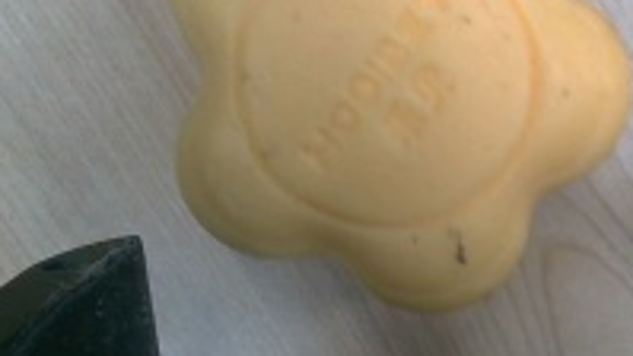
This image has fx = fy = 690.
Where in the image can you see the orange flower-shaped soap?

(399, 74)

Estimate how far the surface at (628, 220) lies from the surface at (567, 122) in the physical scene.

5 centimeters

